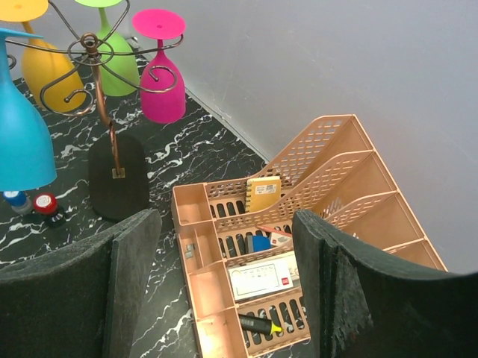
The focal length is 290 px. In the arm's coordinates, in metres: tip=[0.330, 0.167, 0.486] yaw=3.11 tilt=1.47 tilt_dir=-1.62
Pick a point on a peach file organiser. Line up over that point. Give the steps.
Peach file organiser: pixel (332, 171)
Going straight down, the gripper lands at: (173, 332)
Error right in the image: about 0.242 m
Error up in the image: about 0.237 m
Image right, in the arm's axes = (cos(yaw), sin(yaw)) = (cos(3.11), sin(3.11)) = (-1.000, 0.032)
Image up, in the arm's axes = (-sin(yaw), cos(yaw)) = (-0.032, -1.000)
Move = error right * image right + error up * image up = 0.242 * (-1.000, 0.032) + 0.237 * (-0.032, -1.000) = (-0.250, -0.229) m
Goal = tip + move = (0.330, 0.167) + (-0.250, -0.229) = (0.080, -0.062) m
Length of the move = sqrt((-0.250)^2 + (-0.229)^2) = 0.339 m
Lined up before moving (within 0.02 m)? 0.339 >= 0.02, so no
